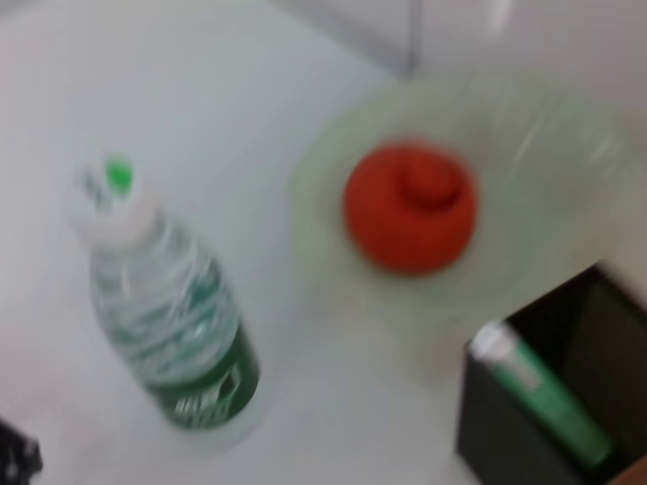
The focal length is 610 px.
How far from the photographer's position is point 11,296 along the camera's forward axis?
43.0 centimetres

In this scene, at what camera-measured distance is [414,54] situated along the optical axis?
1.706ft

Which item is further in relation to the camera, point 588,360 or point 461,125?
point 461,125

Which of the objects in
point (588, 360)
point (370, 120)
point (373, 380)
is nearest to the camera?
point (588, 360)

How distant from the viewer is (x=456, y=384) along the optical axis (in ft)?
1.145

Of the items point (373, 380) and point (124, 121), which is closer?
point (373, 380)

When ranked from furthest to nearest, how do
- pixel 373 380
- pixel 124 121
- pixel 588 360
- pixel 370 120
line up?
1. pixel 124 121
2. pixel 370 120
3. pixel 373 380
4. pixel 588 360

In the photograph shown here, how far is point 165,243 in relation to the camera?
0.822ft

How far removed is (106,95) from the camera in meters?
0.556

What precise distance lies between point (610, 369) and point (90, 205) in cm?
24.4

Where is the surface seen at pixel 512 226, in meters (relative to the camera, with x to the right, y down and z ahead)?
(0.121, -0.011, 0.408)

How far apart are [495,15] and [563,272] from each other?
0.191m

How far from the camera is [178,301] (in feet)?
0.833

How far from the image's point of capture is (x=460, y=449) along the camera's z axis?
315 millimetres

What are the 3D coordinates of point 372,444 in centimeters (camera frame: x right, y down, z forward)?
(2.3, 10.9, 33.4)

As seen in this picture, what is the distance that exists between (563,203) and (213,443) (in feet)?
0.874

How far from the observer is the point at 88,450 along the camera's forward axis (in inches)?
13.81

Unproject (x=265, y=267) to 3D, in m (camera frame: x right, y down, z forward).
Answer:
(-0.044, 0.016, 0.416)

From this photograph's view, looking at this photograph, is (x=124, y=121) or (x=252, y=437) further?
(x=124, y=121)

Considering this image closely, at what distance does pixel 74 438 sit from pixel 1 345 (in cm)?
9.6

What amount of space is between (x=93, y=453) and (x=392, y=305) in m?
0.193

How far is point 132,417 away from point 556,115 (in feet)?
1.109

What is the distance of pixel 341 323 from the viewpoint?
15.04 inches
